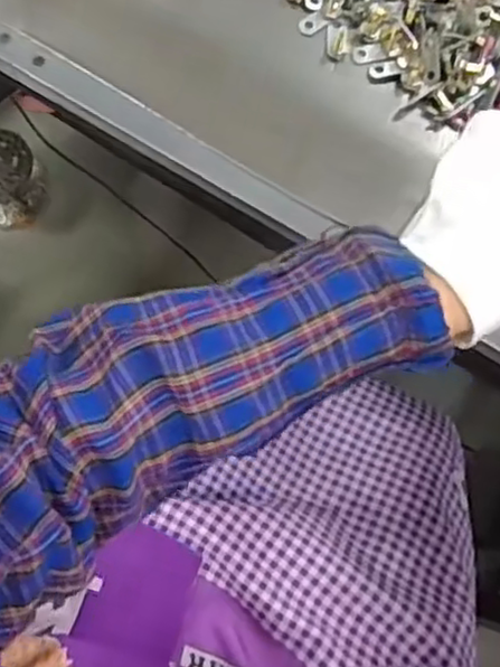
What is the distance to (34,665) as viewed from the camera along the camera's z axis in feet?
1.455

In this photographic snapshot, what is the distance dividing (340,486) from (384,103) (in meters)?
0.289

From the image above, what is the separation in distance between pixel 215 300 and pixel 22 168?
92.5 centimetres

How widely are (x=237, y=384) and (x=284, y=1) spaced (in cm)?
30.9

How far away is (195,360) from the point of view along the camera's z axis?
12.56 inches

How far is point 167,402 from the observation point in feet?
1.057

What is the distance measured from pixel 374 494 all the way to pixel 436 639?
0.348 feet

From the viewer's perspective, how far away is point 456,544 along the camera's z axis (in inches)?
23.15

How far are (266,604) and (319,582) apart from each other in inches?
1.62

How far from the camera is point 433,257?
0.359 metres

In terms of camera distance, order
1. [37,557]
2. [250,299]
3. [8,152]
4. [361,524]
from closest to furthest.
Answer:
[37,557] < [250,299] < [361,524] < [8,152]

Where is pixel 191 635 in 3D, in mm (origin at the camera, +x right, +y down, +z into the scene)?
(-42, 196, 507)

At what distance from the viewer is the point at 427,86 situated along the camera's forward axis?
48.2 cm

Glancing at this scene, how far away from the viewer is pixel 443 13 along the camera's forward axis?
48.8cm

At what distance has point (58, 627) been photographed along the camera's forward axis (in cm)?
47.3

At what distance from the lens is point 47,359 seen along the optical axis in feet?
1.085

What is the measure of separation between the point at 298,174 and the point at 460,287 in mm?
189

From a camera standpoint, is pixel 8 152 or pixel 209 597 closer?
pixel 209 597

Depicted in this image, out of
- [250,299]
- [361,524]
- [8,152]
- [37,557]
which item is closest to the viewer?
[37,557]

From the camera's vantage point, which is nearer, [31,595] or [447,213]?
[31,595]

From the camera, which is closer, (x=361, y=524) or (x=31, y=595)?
(x=31, y=595)

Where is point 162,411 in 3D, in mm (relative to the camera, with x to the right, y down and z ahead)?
(-39, 33, 322)

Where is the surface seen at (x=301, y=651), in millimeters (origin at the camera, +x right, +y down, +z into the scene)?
(29, 201, 505)
